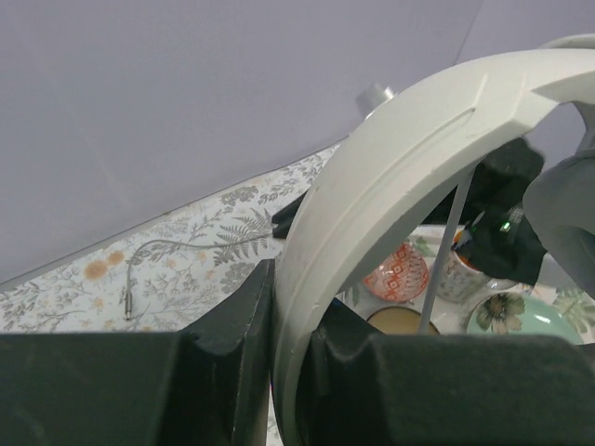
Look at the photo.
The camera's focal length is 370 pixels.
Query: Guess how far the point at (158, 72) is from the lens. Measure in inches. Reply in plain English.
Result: The distance between the lens and the point at (158, 72) is 20.8 in.
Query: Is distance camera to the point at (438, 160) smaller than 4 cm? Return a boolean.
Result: False
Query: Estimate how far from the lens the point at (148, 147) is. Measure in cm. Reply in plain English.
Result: The point at (148, 147) sits 61.9 cm from the camera.
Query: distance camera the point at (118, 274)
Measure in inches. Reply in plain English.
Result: The point at (118, 274) has a depth from the camera of 26.2 in.
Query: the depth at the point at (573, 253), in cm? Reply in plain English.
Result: Along the camera's viewing axis, the point at (573, 253) is 14.4 cm out.
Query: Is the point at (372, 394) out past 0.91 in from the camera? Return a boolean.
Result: True
